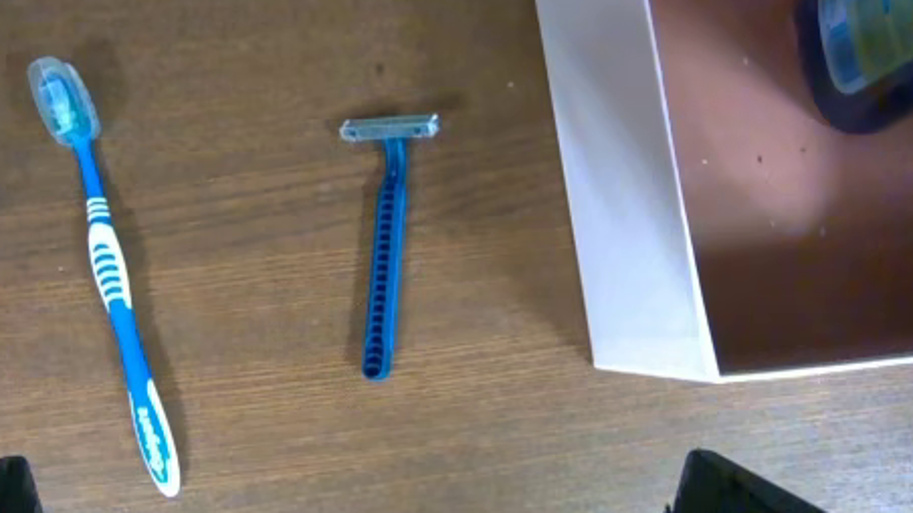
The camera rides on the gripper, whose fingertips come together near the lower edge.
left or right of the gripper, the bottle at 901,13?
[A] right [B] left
[A]

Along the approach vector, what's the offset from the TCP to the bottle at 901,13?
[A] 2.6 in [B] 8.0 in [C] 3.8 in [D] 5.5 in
[B]

